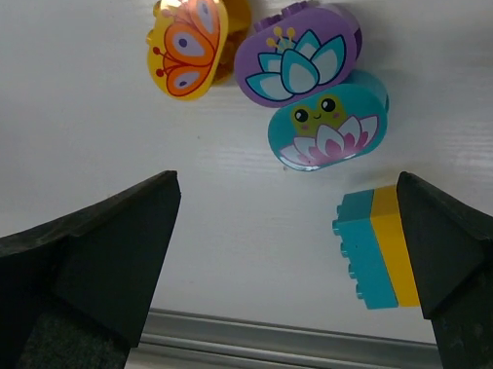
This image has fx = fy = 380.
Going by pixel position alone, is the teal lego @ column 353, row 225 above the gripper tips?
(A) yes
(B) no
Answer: (B)
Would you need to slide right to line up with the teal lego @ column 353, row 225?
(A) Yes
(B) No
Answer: (A)
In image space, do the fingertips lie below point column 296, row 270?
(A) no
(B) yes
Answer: (A)
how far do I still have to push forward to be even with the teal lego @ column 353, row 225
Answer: 0.015 meters.
